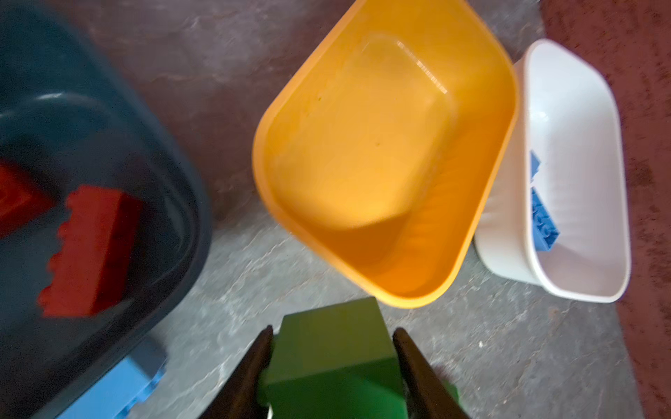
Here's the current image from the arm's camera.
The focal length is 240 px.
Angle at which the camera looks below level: 68°
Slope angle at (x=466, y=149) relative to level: 85°
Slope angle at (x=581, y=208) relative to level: 82°
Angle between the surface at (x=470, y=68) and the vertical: 6°
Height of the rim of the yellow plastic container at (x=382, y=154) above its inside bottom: 6.2 cm
